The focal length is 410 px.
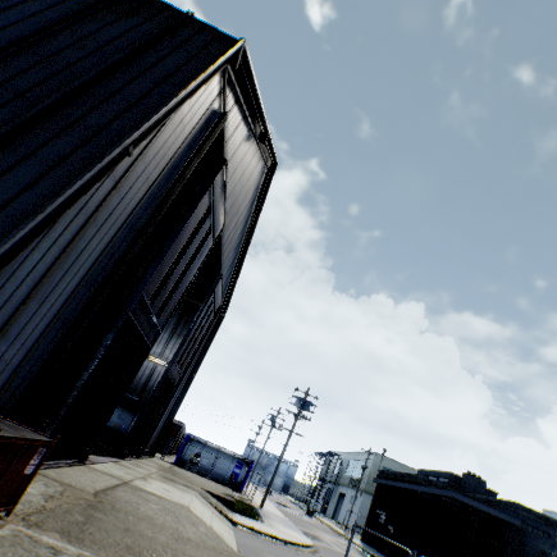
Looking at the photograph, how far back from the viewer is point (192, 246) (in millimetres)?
15650

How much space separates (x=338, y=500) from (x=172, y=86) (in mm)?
64987

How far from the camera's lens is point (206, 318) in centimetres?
2563

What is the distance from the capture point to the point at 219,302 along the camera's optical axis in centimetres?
2779

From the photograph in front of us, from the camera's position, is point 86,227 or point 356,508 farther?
point 356,508

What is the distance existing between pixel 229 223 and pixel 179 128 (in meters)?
10.2

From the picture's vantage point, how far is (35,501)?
8030 millimetres

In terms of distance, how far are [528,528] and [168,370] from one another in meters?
27.7

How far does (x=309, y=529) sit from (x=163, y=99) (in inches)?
1339

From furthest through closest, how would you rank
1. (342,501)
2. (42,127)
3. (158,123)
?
(342,501) > (158,123) > (42,127)

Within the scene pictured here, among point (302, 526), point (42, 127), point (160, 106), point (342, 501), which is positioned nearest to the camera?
point (42, 127)

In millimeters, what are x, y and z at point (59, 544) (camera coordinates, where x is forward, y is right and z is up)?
(6294, -3144, -3894)

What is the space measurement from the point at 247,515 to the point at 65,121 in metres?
23.3

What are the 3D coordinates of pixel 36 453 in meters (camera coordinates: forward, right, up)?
(6.73, -3.67, -2.71)

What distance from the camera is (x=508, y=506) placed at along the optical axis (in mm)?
27839

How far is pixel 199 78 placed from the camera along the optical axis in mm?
9347

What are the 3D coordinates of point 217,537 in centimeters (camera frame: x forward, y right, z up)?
(1277, -183, -803)

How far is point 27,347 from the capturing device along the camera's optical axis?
28.0 feet

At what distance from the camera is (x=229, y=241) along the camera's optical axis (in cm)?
2272

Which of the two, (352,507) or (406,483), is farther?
(352,507)

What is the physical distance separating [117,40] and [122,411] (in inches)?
897

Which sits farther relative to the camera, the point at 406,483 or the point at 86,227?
the point at 406,483

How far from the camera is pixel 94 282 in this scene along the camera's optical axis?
992cm
